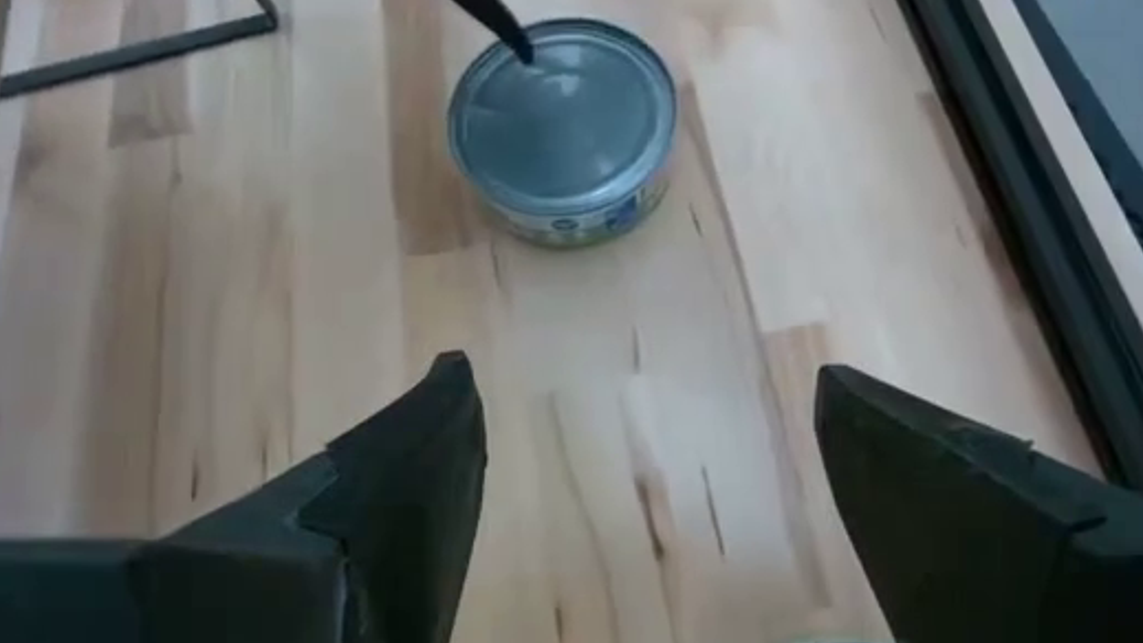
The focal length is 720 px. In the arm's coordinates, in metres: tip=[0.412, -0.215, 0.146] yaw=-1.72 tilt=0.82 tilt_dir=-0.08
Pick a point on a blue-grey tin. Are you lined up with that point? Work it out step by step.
Blue-grey tin: pixel (562, 122)
Where the gripper would land if lowered vertically: (652, 516)
Offset right in the picture ≈ -0.028 m
Offset up in the picture ≈ 0.127 m
Picture right, in the arm's axes = (cos(yaw), sin(yaw)) = (cos(-1.72), sin(-1.72)) = (-0.149, -0.989)
Picture up, in the arm's axes = (-sin(yaw), cos(yaw)) = (0.989, -0.149)
Move = offset right × picture right + offset up × picture up = -0.028 × (-0.149, -0.989) + 0.127 × (0.989, -0.149) = (0.130, 0.009) m
Goal = tip + move = (0.412, -0.215) + (0.130, 0.009) = (0.542, -0.206) m
Length of the move = √(0.130² + 0.009²) = 0.130 m
Lined up (within 0.02 m)? 0.130 ≥ 0.02, so no
